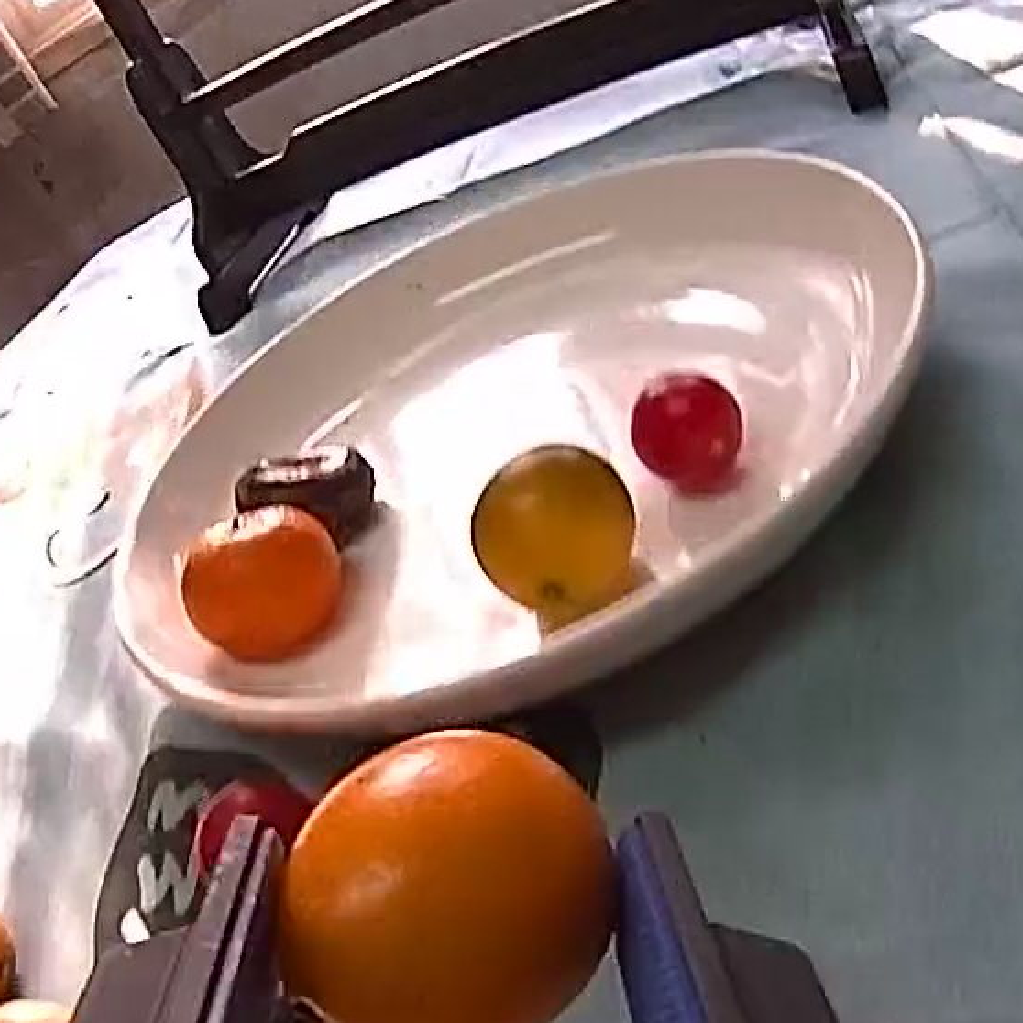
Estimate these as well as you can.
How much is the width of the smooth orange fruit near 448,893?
I'd say 3.7 centimeters.
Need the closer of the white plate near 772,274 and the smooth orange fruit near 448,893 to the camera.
The closer one is the smooth orange fruit.
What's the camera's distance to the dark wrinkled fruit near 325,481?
33.6 centimeters, roughly.
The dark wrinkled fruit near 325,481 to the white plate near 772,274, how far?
About 15.4 centimeters apart.
